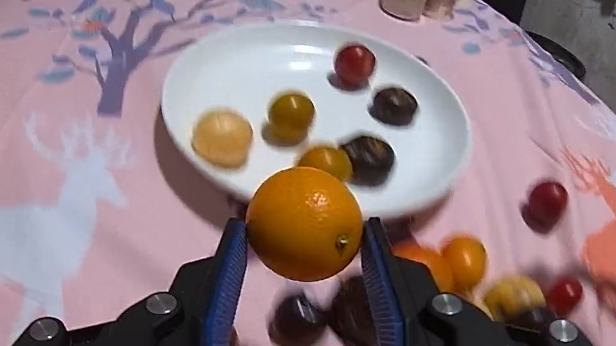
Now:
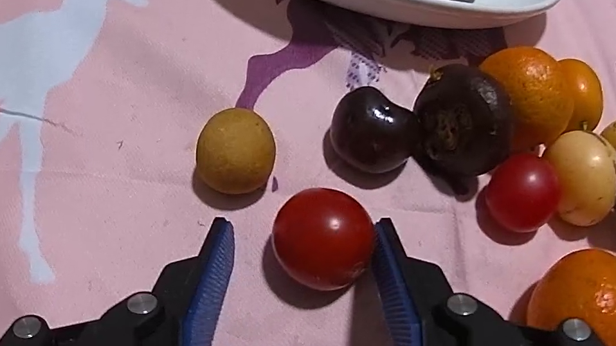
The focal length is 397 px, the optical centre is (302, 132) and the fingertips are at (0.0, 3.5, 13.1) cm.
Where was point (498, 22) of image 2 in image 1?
[405, 213]
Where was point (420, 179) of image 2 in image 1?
out of view
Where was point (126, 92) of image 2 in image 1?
[124, 288]
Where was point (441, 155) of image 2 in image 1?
[350, 334]
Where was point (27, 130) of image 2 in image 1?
[52, 313]
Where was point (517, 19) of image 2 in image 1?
[420, 209]
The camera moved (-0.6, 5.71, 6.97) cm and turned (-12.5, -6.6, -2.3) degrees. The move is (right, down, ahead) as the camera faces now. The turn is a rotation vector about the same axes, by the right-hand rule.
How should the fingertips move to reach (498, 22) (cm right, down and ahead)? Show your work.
Match in image 1: (405, 213)
Lens distortion: too large to triangulate
Depth by eye ≈ 17.7 cm
Right of the camera ≈ 9.9 cm
Down from the camera ≈ -5.5 cm
Offset = (right, down, depth) − fingertips = (9.9, -5.5, 17.7) − (0.0, 3.5, 13.1) = (9.9, -9.0, 4.6) cm
Would closing now pinch that exact spot? no
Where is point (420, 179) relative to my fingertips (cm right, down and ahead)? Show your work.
Match in image 1: out of view, so can't triangulate
Depth by eye ≈ 14.7 cm
Right of the camera = (x − centre x) × depth / focal length = (420 − 302) × 14.7 / 397 = 4.4 cm
Down from the camera = (y − centre y) × depth / focal length = (179 − 132) × 14.7 / 397 = 1.7 cm
Offset = (right, down, depth) − fingertips = (4.4, 1.7, 14.7) − (0.0, 3.5, 13.1) = (4.4, -1.8, 1.6) cm
Would closing now pinch that exact spot? no
